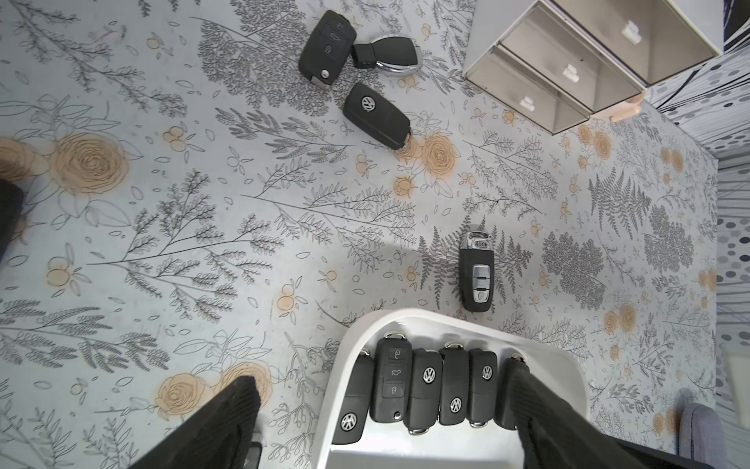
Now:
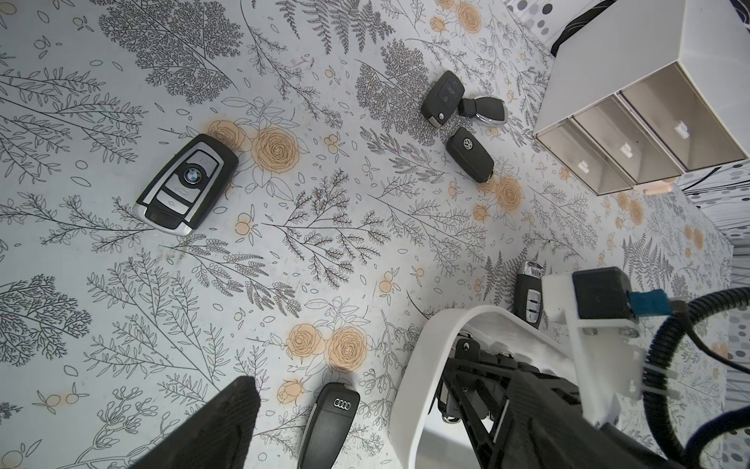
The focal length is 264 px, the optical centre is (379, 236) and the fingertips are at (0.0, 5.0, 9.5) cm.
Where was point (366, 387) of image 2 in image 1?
[278, 426]
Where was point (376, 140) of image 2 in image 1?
[242, 122]
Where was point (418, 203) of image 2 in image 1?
[316, 192]
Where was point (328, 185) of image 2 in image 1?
[180, 194]
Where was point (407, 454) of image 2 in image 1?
out of view
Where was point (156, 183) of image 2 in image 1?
out of view
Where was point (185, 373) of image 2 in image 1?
out of view
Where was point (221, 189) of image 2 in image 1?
[10, 233]
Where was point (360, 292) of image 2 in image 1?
[251, 318]
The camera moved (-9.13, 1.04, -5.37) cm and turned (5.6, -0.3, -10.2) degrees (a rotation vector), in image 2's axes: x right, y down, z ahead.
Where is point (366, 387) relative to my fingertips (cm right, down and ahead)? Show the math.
In image 1: (278, 426)
Lens distortion: small
Corrected for the turn = (278, 426) rotated by (-5.6, 0.3, 10.2) degrees = (235, 444)
Disparity in x = 235 − 366 = -131 px
Pixels from centre = 235 − 379 = -144 px
Depth = (focal length × move right − pixels from centre × move ahead) / disparity = (264 × (-9.13) − (-144) × (-5.37)) / (-131) = (-2410.32 − 773.28) / (-131) = -3183.6 / (-131) = 24.3 cm
Right of the camera ≈ -1.2 cm
Down from the camera ≈ 13.0 cm
Offset = (right, down, depth) − fingertips = (-1.2, 13.0, 24.3) − (0.0, 5.0, 9.5) = (-1.2, 8.0, 14.8) cm
Between the fingers? no
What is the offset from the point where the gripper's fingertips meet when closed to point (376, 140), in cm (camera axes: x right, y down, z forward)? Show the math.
In image 1: (242, 122)
Lens distortion: small
Corrected for the turn = (242, 122) rotated by (-5.6, 0.3, 10.2) degrees = (268, 131)
Disparity in x = 268 − 376 = -108 px
Pixels from centre = 268 − 379 = -111 px
Depth = (focal length × move right − pixels from centre × move ahead) / disparity = (264 × (-9.13) − (-111) × (-5.37)) / (-108) = (-2410.32 − 596.07) / (-108) = -3006.39 / (-108) = 27.8 cm
Right of the camera ≈ -0.3 cm
Down from the camera ≈ -9.5 cm
Offset = (right, down, depth) − fingertips = (-0.3, -9.5, 27.8) − (0.0, 5.0, 9.5) = (-0.3, -14.5, 18.3) cm
Between the fingers? no
